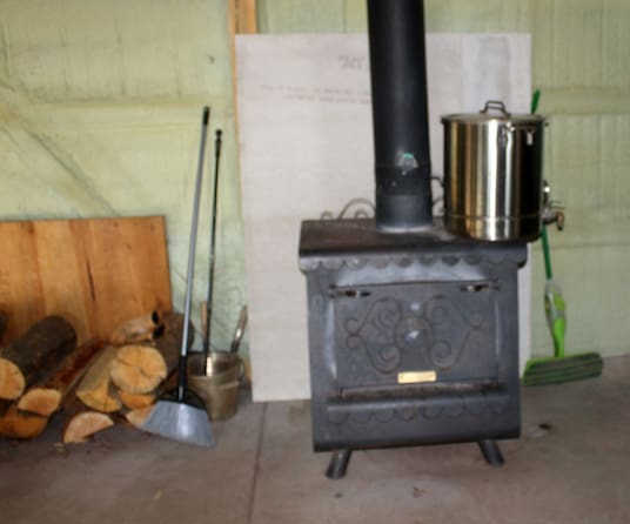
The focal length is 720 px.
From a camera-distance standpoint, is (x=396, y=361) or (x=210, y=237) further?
(x=210, y=237)

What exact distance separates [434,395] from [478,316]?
0.93 ft

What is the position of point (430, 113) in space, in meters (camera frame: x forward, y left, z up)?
(2.81, -0.46, 0.59)

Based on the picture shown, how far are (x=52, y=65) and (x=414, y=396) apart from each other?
1.86 m

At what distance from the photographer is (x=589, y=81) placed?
9.78 feet

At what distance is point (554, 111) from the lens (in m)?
2.99

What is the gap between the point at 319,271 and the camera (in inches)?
86.4

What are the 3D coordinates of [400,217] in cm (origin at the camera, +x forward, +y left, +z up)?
(236, -28, 15)

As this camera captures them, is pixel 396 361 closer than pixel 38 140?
Yes

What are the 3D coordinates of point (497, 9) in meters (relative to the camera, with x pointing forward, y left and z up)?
(2.87, -0.74, 1.02)

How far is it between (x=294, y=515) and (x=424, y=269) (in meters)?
0.84

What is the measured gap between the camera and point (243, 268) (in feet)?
9.90

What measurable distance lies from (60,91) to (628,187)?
2400 millimetres

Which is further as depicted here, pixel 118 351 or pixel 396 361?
pixel 118 351

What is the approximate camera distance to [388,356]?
225 centimetres

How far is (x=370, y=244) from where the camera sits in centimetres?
220

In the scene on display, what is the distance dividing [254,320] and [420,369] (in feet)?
2.84

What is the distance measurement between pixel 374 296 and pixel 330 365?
261 millimetres

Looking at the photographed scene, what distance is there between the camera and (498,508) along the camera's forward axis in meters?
2.17

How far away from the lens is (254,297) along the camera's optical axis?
2894mm

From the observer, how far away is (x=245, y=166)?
281 cm
